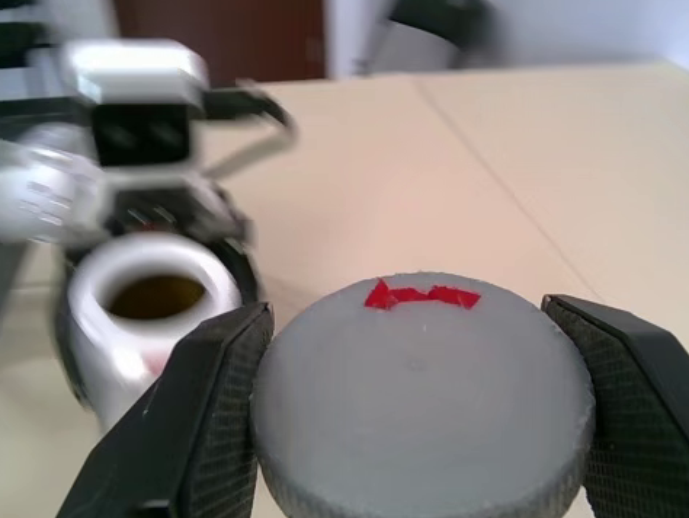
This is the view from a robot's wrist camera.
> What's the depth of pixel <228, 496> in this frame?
Roughly 73 millimetres from the viewpoint.
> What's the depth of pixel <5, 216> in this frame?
Roughly 307 millimetres from the viewpoint.
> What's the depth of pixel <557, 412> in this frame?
Roughly 76 millimetres from the viewpoint.
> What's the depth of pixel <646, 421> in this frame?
Roughly 67 millimetres from the viewpoint.
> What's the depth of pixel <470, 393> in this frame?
Roughly 80 millimetres from the viewpoint.
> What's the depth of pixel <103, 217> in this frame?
Roughly 241 millimetres from the viewpoint.
